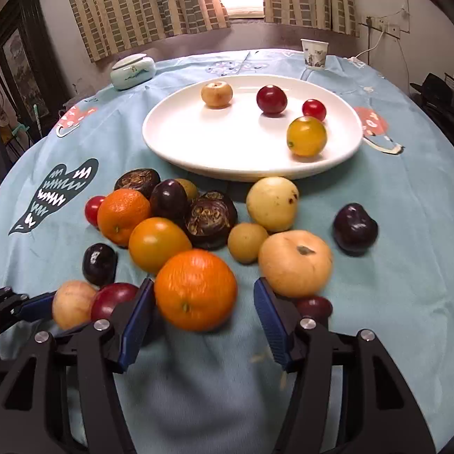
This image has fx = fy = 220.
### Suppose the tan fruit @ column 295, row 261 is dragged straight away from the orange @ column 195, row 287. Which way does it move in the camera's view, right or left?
right

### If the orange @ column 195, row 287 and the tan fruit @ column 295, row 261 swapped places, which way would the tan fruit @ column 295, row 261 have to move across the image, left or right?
left

